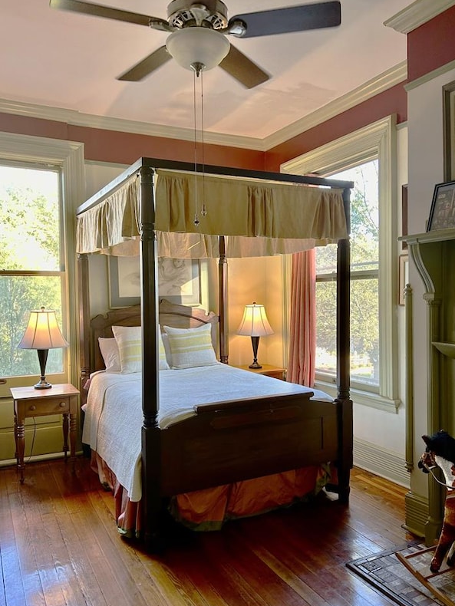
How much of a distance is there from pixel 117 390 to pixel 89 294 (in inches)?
48.1

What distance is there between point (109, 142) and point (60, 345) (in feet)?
6.48

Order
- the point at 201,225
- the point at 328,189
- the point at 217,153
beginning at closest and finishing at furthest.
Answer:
the point at 201,225, the point at 328,189, the point at 217,153

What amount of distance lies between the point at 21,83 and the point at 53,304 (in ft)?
5.90

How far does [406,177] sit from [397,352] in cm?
130

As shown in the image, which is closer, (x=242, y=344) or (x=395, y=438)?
(x=395, y=438)

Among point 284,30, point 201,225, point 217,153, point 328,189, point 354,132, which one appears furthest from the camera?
point 217,153

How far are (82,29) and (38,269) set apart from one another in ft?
6.72

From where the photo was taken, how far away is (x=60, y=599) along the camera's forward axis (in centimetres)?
221

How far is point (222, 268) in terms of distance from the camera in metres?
4.79

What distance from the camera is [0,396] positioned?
4.03 metres

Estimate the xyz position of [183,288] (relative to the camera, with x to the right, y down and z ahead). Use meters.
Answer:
(-0.44, -0.15, 4.81)

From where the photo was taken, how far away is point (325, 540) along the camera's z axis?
108 inches

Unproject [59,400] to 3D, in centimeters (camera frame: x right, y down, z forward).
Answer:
(-133, 77, 375)

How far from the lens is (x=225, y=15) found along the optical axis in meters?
2.20

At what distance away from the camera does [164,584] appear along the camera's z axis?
2324mm

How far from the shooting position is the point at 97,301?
4.43 meters

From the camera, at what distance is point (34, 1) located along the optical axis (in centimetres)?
262

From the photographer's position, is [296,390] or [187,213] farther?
[296,390]

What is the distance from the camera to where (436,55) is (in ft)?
8.89

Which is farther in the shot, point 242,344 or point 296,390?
point 242,344

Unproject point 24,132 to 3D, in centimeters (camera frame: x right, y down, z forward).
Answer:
(-174, -146, 411)

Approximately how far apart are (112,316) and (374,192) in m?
2.53
